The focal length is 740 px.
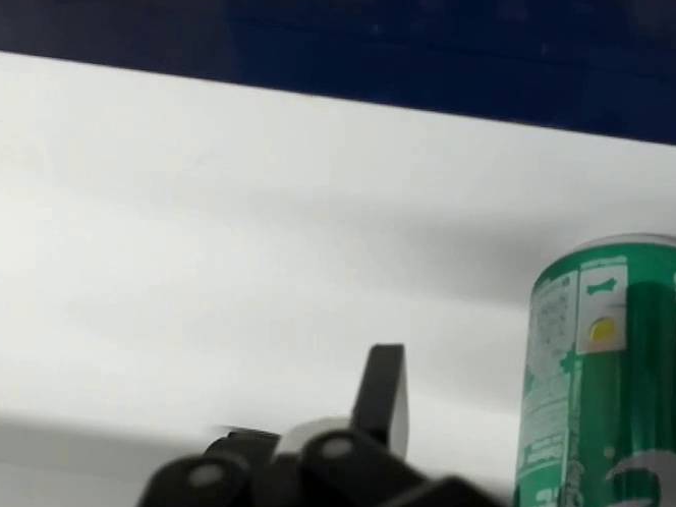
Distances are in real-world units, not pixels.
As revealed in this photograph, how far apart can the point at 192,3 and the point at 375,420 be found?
0.12 metres

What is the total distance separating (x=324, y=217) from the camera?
0.21 m

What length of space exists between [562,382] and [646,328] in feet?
0.08

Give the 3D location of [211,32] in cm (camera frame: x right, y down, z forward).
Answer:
(-2.9, -5.2, 18.5)

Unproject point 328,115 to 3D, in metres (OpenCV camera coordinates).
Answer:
(-0.002, -0.032, 0.176)

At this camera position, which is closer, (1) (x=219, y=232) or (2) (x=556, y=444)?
(2) (x=556, y=444)

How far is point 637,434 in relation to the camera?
0.498 feet

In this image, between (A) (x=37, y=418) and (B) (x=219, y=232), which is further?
(A) (x=37, y=418)

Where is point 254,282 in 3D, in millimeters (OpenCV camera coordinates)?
(-26, 9, 243)

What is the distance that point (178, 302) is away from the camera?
0.27 meters

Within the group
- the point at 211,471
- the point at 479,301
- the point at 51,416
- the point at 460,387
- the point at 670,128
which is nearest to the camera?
the point at 211,471

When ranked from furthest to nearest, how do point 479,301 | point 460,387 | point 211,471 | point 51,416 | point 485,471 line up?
point 51,416 > point 485,471 > point 460,387 > point 479,301 > point 211,471

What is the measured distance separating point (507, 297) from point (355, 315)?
0.05 meters

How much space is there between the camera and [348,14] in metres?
0.19

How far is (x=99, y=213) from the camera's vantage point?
23.0cm

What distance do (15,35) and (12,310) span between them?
0.446ft

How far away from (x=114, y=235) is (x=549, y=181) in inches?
5.25

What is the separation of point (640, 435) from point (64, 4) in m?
0.17

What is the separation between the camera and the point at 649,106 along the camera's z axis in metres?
0.16

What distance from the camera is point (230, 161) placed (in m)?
0.20

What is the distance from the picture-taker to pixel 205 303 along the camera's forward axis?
26.2 cm

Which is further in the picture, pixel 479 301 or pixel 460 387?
pixel 460 387

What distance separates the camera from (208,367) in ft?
0.99
